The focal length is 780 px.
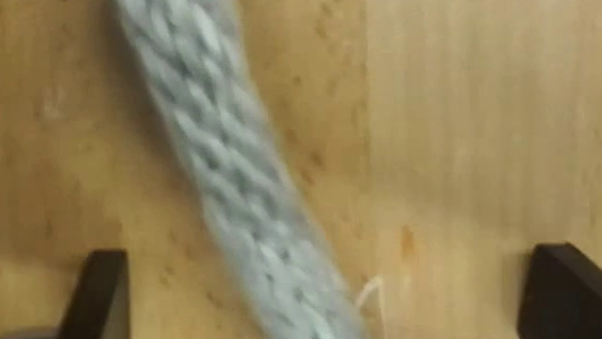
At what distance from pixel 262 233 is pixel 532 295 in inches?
2.30

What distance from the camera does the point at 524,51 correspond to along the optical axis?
0.17 metres

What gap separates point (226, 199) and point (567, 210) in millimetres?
71

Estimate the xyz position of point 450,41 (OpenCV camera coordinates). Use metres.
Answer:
(0.029, -0.025, 0.163)

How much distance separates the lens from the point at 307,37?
158 millimetres

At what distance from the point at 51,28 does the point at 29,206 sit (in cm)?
3.4

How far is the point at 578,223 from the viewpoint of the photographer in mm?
169

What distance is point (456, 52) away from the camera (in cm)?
16.4

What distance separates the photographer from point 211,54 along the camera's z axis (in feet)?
0.48

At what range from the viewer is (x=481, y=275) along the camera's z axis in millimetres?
165

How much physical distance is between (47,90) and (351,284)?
7.1 cm

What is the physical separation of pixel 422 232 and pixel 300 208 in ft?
0.09

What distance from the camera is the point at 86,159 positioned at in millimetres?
146

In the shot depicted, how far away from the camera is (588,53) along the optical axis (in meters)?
0.17

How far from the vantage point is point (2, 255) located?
0.14 metres

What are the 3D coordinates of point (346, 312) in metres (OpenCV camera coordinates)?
(0.009, 0.029, 0.155)

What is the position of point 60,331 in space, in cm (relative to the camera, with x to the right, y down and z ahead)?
(-3.8, 2.6, 11.9)

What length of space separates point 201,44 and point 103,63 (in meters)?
0.02
